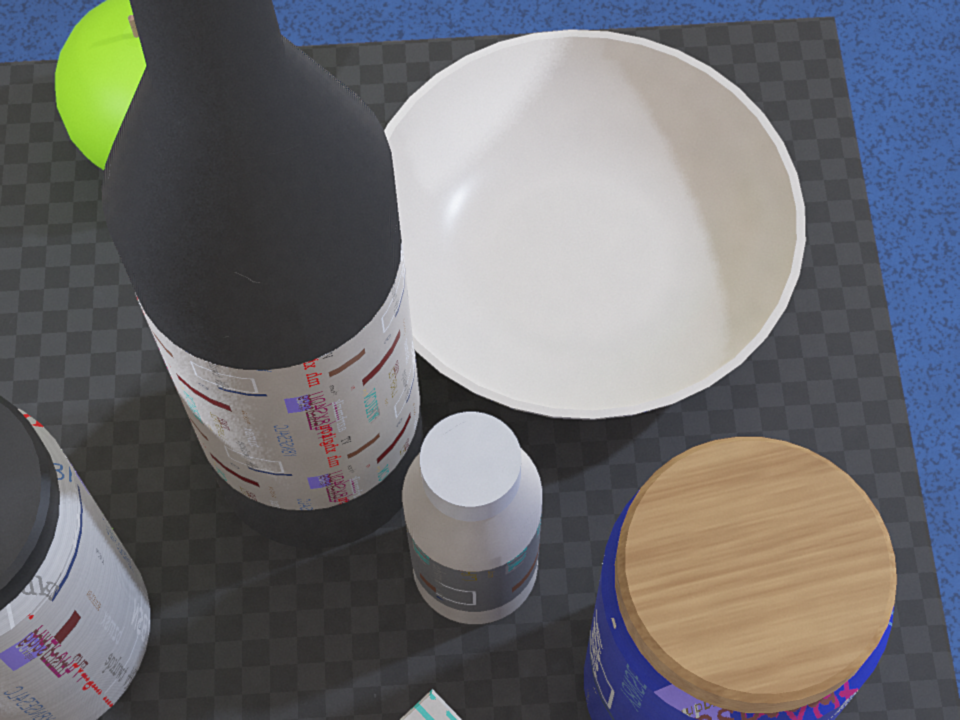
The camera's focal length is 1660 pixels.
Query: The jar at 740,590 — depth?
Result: 438 millimeters.
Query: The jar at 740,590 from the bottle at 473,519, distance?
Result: 91 millimeters.
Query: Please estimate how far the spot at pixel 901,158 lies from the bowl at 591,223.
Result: 1101 millimeters.
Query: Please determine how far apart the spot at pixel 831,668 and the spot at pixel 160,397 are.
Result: 282 millimeters.
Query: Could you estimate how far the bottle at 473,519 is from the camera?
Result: 493 millimeters.
